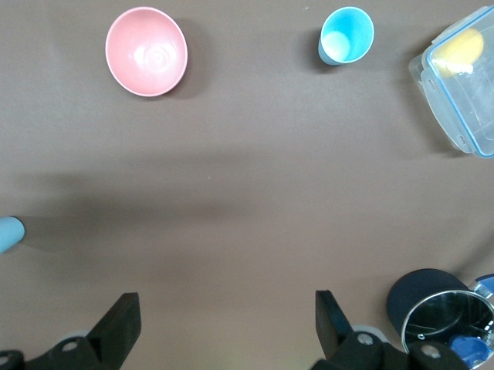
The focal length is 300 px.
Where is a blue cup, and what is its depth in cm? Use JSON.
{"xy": [347, 32], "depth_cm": 48.7}
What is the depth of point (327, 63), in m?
0.512
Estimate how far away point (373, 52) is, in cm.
50.6
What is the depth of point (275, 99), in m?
0.533
